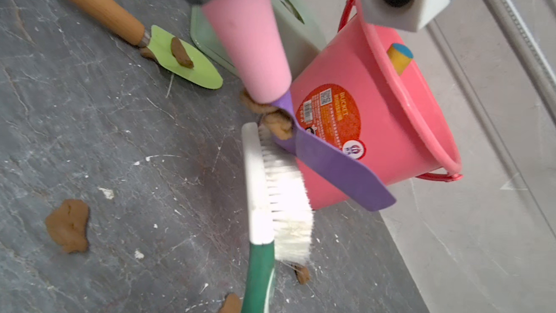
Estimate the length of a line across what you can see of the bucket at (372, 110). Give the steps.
Actual span ≈ 20.4 cm
Edges: (320, 52), (455, 145)
Span in pixels = √((455 - 320)² + (145 - 52)²) = 164 px
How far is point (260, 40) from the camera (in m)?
0.090
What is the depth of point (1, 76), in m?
0.202
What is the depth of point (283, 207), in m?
0.120
